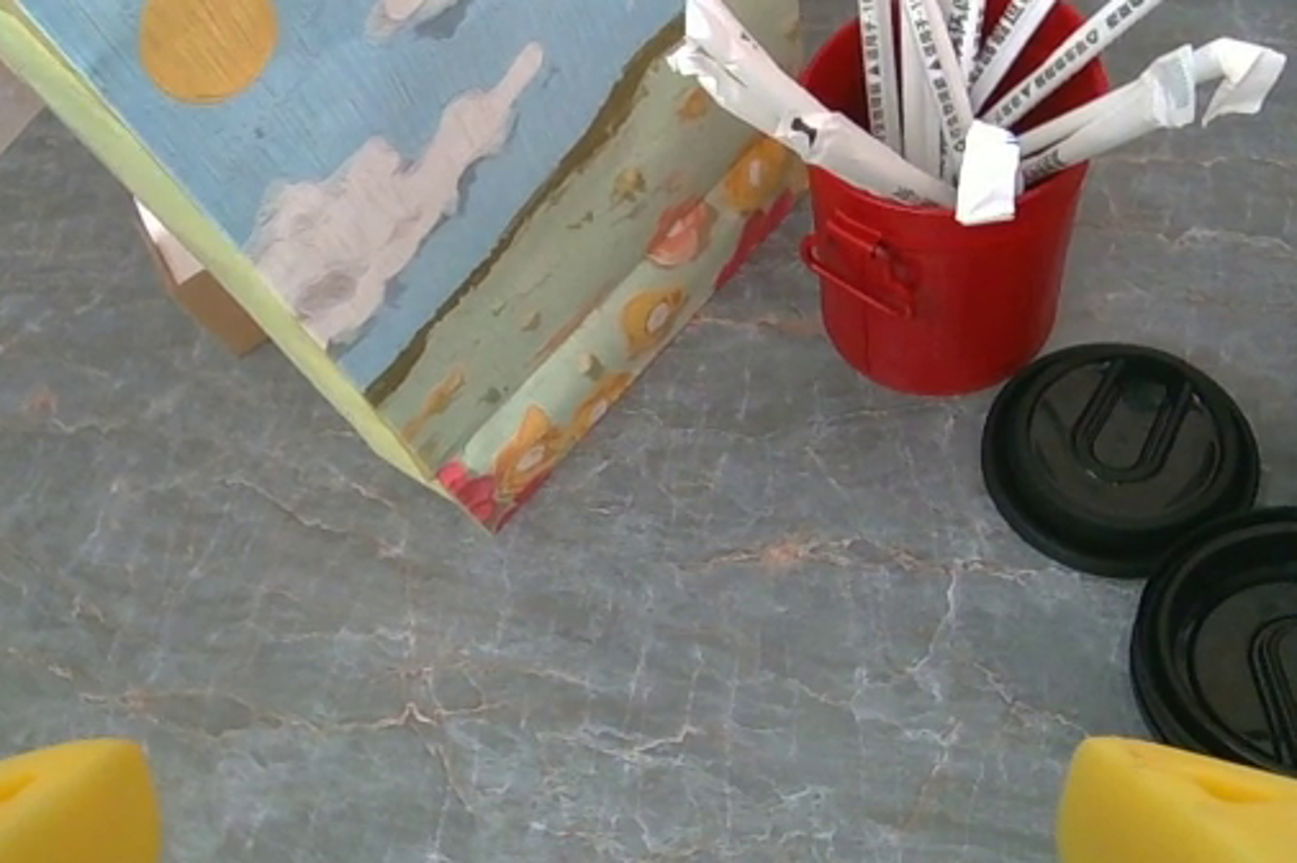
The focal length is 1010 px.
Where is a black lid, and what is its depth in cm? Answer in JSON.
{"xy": [1115, 448], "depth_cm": 34.6}
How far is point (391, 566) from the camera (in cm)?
41.2
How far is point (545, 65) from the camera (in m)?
0.283
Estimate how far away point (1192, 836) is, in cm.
7.4
